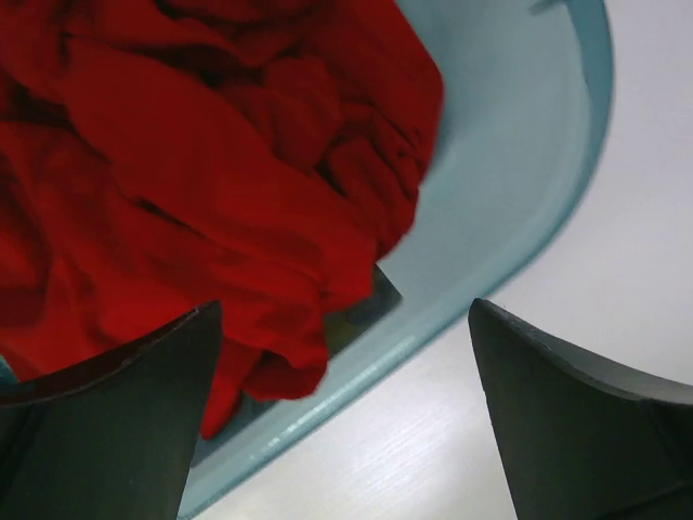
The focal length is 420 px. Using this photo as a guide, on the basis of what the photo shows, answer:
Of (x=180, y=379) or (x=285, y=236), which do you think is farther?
(x=285, y=236)

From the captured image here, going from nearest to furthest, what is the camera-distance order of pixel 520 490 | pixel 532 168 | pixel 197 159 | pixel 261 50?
1. pixel 520 490
2. pixel 197 159
3. pixel 261 50
4. pixel 532 168

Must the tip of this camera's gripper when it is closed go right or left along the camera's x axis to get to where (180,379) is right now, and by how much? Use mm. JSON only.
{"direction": "left", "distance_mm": 44}

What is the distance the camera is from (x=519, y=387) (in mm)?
110

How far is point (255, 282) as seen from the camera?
6.88 inches

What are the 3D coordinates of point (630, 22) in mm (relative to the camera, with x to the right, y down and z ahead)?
(153, -130, 223)

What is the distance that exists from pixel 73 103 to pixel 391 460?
0.877 feet

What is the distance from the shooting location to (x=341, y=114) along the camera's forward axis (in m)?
0.208

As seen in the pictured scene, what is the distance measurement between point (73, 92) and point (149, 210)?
5.3 cm

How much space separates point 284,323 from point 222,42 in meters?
0.122

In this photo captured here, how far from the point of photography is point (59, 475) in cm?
6.8

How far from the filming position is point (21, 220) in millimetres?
204

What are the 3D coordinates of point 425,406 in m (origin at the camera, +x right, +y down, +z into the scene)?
(0.051, 0.092, 0.271)

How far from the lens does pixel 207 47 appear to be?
0.575 feet

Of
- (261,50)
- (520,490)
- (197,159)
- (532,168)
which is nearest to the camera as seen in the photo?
(520,490)

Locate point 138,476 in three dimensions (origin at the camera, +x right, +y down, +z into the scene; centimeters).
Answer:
(-4.6, 4.7, 9.2)

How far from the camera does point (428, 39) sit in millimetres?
213

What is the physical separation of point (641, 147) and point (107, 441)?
290 millimetres

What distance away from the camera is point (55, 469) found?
0.221ft

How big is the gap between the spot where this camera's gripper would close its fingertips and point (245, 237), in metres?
0.051

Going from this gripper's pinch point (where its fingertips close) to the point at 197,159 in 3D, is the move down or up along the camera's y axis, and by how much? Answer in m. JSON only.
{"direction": "up", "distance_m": 0.058}

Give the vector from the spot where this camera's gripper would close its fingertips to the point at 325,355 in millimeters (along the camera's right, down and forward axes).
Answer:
(-8, 23, 36)

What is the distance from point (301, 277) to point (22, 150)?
0.449 feet

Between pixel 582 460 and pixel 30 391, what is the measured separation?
10.3 cm

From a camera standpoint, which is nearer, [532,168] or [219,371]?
[219,371]

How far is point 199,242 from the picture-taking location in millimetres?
173

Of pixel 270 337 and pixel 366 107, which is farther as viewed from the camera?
pixel 366 107
